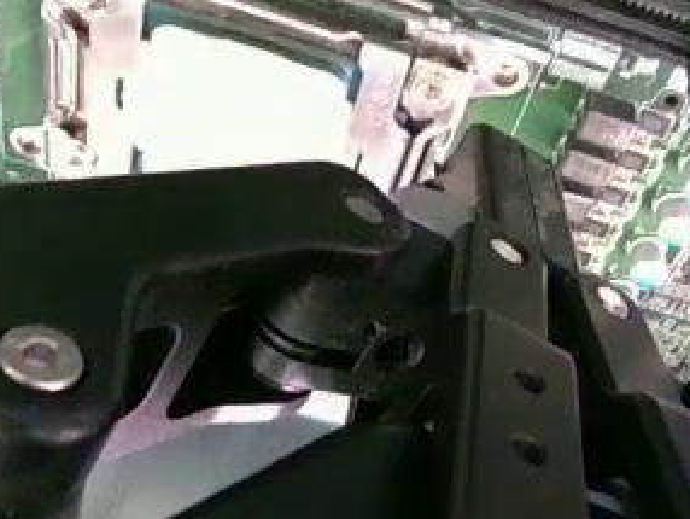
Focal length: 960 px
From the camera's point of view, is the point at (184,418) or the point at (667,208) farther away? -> The point at (667,208), by depth.
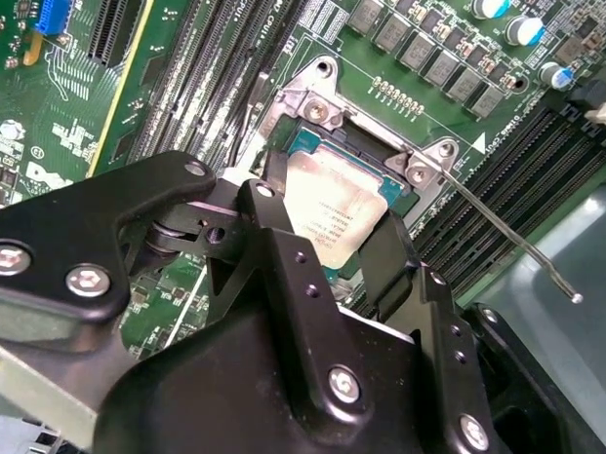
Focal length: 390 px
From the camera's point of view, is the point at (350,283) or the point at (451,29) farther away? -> The point at (350,283), by depth.
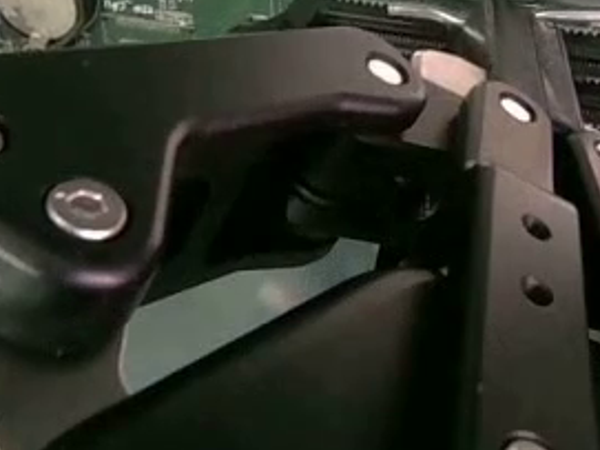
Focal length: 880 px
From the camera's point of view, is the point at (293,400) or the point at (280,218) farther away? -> The point at (280,218), by depth.
